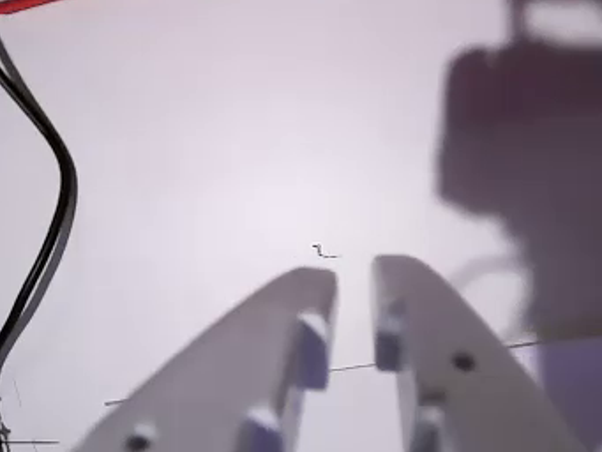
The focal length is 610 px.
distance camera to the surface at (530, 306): 243 mm
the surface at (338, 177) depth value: 243 mm
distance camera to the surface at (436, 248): 244 mm
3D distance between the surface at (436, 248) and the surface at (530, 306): 43 mm
